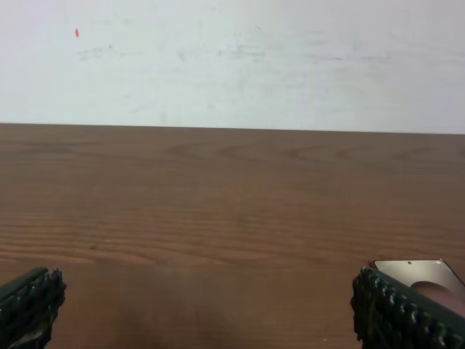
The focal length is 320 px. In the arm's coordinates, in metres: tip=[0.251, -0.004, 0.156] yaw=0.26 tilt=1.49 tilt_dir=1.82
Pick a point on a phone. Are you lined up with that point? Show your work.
Phone: pixel (433, 279)
Where the gripper would land if it went straight down: below the picture
Offset right in the picture ≈ 0.227 m
Offset up in the picture ≈ 0.143 m
Picture right, in the arm's axes = (cos(yaw), sin(yaw)) = (cos(0.26), sin(0.26)) = (0.966, 0.257)
Picture up, in the arm's axes = (-sin(yaw), cos(yaw)) = (-0.257, 0.966)
Move = offset right · picture right + offset up · picture up = 0.227 · (0.966, 0.257) + 0.143 · (-0.257, 0.966) = (0.183, 0.196) m
New position = tip + move = (0.251, -0.004) + (0.183, 0.196) = (0.434, 0.192) m
Distance to move = √(0.183² + 0.196²) = 0.268 m
Lined up (within 0.02 m)? 0.268 ≥ 0.02, so no
